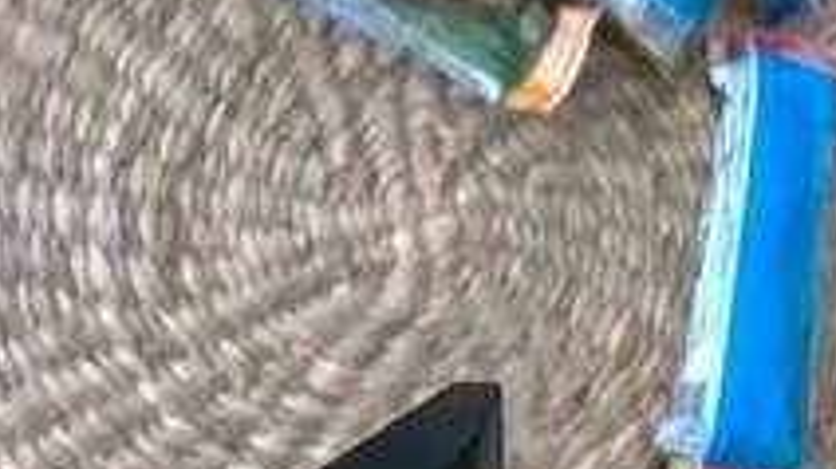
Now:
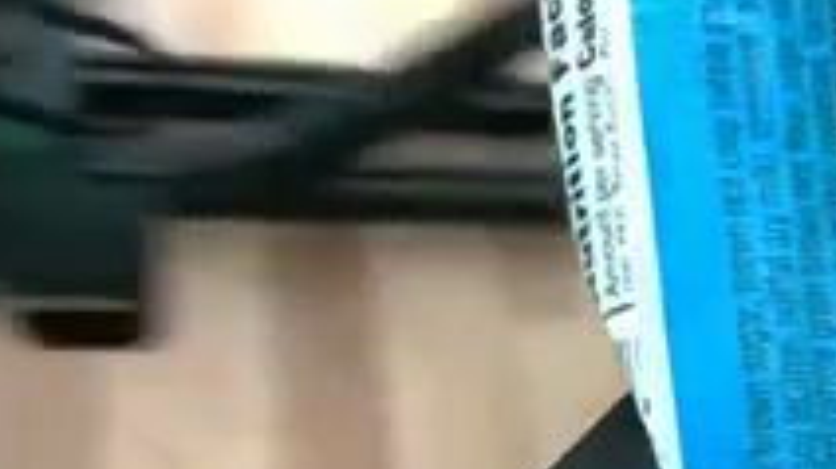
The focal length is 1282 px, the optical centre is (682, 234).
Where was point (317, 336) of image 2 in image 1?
out of view
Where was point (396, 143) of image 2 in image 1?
out of view
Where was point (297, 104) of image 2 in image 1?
out of view
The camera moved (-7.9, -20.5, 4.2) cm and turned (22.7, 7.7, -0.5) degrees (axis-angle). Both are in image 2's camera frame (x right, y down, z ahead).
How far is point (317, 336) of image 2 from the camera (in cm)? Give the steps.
Match in image 1: out of view, so can't triangulate
Estimated depth ~ 48.5 cm
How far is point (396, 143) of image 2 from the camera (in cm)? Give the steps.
Match in image 1: out of view, so can't triangulate
Estimated depth ~ 53.5 cm
